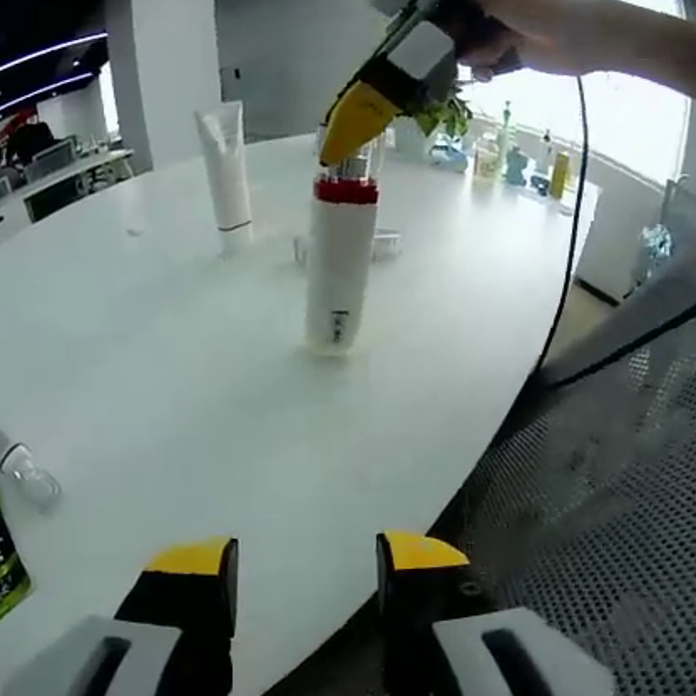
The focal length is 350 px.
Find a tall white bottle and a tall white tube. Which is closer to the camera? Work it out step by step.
Tall white bottle: pixel (343, 188), depth ~ 17.3 cm
Tall white tube: pixel (221, 136), depth ~ 31.0 cm
Comparison: 17.3 < 31.0
Closer: tall white bottle
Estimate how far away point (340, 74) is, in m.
2.025
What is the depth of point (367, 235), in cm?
19.6
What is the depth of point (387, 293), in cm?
33.3
